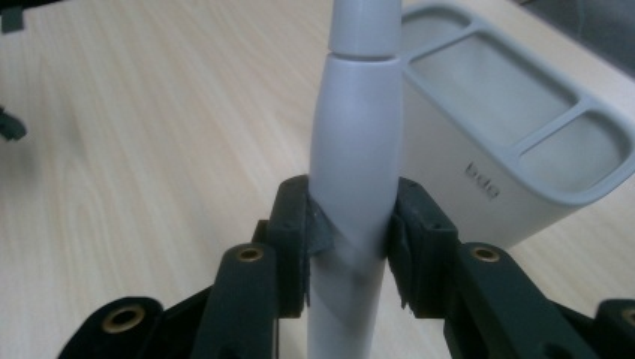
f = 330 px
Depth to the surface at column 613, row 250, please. About 9.7 inches
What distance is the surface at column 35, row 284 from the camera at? About 8.8 inches
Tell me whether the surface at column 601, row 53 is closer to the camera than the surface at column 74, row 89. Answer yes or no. No
